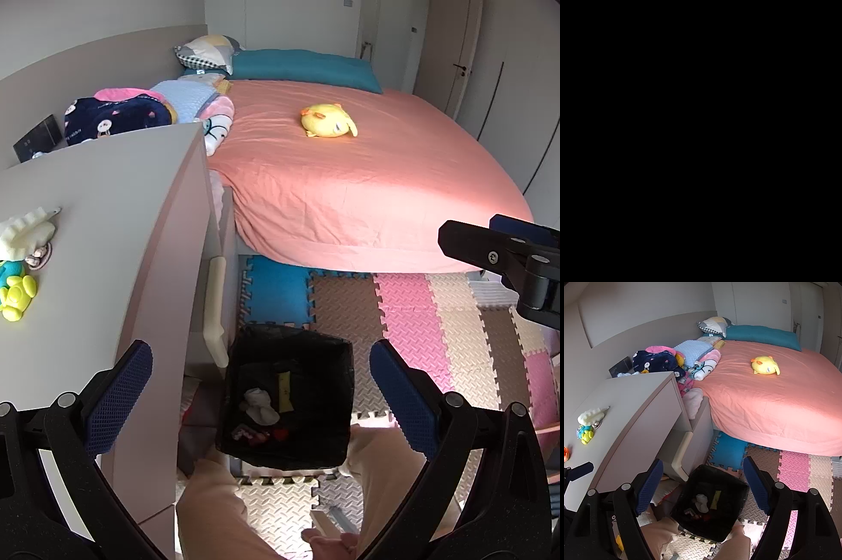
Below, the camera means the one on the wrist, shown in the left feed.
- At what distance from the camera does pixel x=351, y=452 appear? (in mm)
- Around 538 millimeters.
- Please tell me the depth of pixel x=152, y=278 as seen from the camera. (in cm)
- Around 21.3 centimeters.
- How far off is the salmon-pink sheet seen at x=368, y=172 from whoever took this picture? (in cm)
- Around 78.7 centimeters.
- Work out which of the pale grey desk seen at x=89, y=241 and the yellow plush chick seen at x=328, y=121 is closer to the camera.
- The pale grey desk.
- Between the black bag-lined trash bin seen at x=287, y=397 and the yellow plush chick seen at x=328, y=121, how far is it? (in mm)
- Around 976 millimeters.
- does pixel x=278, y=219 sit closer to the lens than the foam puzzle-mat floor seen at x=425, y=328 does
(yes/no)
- Yes.
